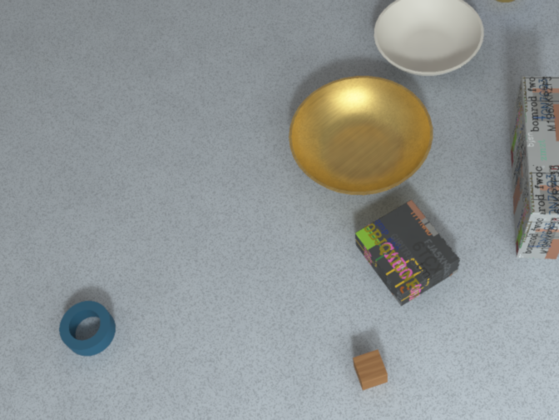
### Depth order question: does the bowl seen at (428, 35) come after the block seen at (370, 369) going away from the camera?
Yes

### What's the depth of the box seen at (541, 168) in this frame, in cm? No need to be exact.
Roughly 71 centimetres from the viewpoint.

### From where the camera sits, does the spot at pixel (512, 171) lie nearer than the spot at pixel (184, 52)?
Yes

